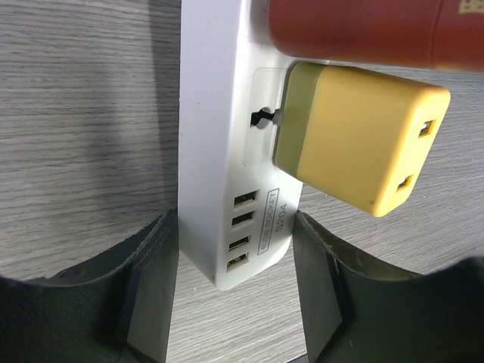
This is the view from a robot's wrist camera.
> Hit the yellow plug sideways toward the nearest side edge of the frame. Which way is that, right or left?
right
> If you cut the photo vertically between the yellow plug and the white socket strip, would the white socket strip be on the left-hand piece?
yes
